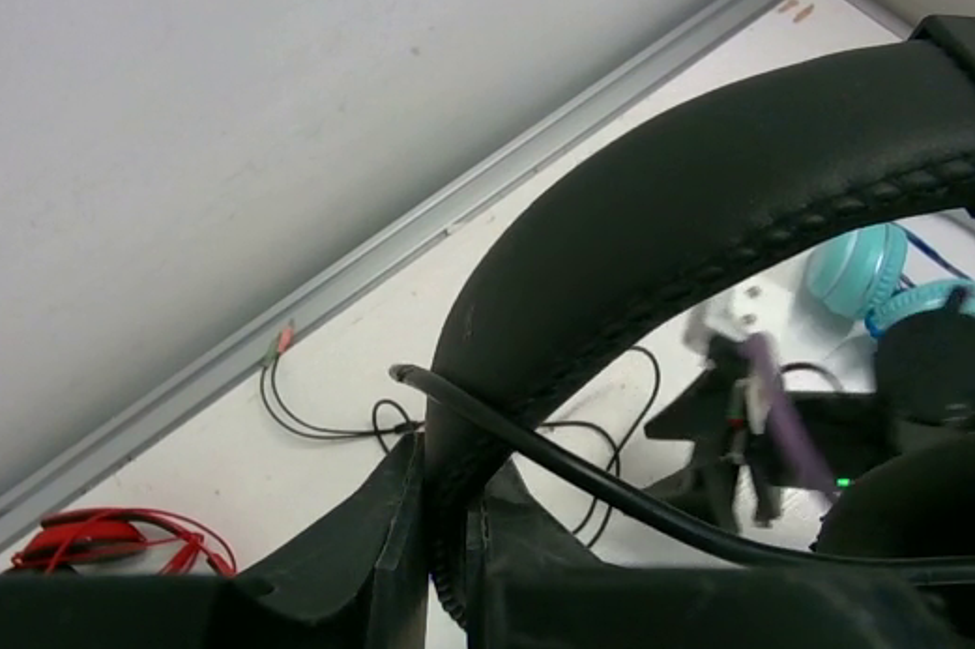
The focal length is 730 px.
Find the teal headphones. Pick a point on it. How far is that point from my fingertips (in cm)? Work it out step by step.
Where the fingertips would meet: pixel (449, 449), depth ≈ 14.9 cm
Teal headphones: pixel (854, 274), depth ≈ 58.1 cm
Ahead = object depth - fingertip depth = 58.1 - 14.9 = 43.2 cm
Right of the fingertips ≈ 30.6 cm
Down from the fingertips ≈ -9.2 cm
Straight-line distance = sqrt(ahead^2 + right^2 + down^2) = sqrt(43.2^2 + 30.6^2 + (-9.2)^2) = 53.7 cm
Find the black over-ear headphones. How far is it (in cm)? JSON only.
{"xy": [792, 158], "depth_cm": 7.8}
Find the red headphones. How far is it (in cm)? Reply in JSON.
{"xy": [85, 535], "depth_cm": 53.2}
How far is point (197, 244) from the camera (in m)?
0.606
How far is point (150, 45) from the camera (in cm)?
46.1
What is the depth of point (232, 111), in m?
0.534
